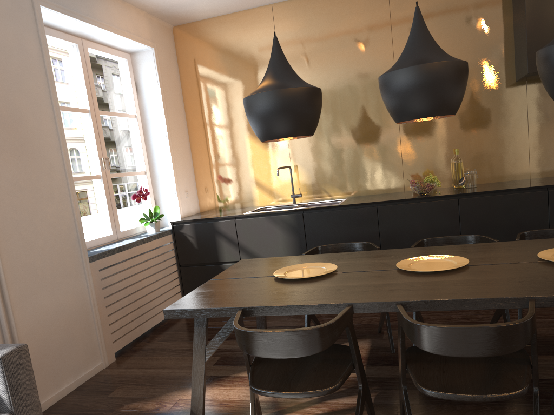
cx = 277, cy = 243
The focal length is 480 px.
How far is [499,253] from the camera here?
2541mm

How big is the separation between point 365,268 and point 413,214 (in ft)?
4.87

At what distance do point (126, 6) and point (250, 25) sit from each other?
1.17 m

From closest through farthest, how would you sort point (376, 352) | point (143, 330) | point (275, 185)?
1. point (376, 352)
2. point (143, 330)
3. point (275, 185)

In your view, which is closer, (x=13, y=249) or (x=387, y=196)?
(x=13, y=249)

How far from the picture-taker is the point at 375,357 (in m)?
3.05

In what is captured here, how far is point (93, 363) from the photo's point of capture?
11.0 ft

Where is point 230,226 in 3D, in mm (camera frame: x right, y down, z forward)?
(-423, -152, 4325)

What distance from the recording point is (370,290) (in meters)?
2.15

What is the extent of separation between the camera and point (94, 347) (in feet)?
11.1

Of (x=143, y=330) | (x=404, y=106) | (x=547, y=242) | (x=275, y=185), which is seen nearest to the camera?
(x=404, y=106)

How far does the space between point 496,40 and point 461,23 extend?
0.34 m

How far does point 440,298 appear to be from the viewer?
1.92 meters

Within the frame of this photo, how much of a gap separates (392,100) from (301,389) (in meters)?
1.37

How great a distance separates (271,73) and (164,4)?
7.84 ft

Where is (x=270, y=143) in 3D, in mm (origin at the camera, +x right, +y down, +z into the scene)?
(-62, -1003, 4794)

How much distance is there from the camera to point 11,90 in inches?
112

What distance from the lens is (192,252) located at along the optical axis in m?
4.48

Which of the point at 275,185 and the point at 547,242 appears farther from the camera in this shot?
the point at 275,185

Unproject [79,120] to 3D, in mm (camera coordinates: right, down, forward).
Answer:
(-18920, -11751, 45775)

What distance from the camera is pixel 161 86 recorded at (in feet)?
14.8

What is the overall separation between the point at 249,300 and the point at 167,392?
109 cm

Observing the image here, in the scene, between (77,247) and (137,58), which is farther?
(137,58)
